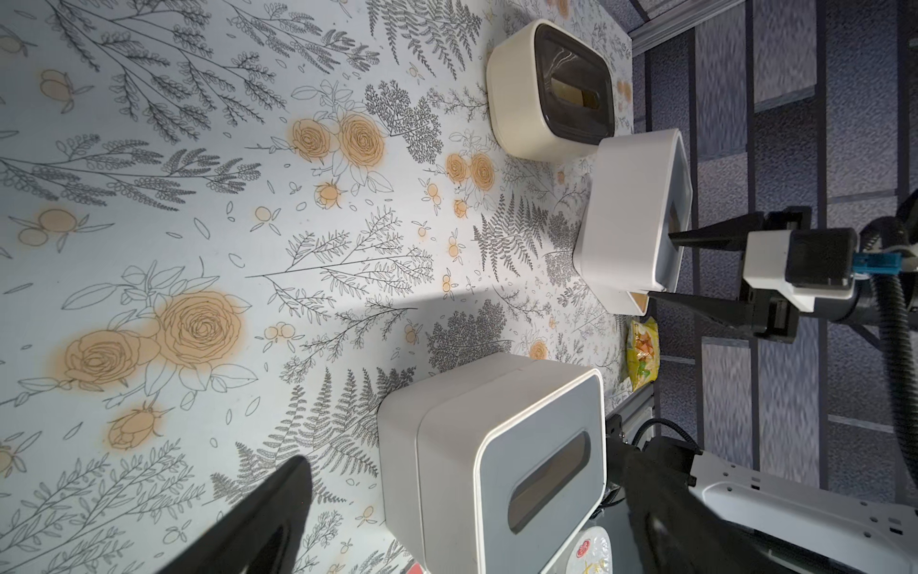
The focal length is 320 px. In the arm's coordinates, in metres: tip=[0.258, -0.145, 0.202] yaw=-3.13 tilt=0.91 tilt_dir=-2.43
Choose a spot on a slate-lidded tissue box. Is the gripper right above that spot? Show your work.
Slate-lidded tissue box: at (492, 435)
Where the gripper would land: (279, 377)
Error right in the picture ≈ 0.090 m
Error up in the picture ≈ -0.030 m
Picture right, in the arm's axes = (cos(yaw), sin(yaw)) = (cos(-3.13), sin(-3.13)) = (-1.000, -0.012)
Picture up, in the arm's axes = (-sin(yaw), cos(yaw)) = (0.012, -1.000)
Move = error right · picture right + error up · picture up = 0.090 · (-1.000, -0.012) + (-0.030) · (0.012, -1.000) = (-0.090, 0.029) m
New position = tip + move = (0.258, -0.145) + (-0.090, 0.029) = (0.168, -0.116) m
Length of the move = √((-0.090)² + 0.029²) = 0.095 m
Lined up (within 0.02 m)? 0.095 ≥ 0.02, so no
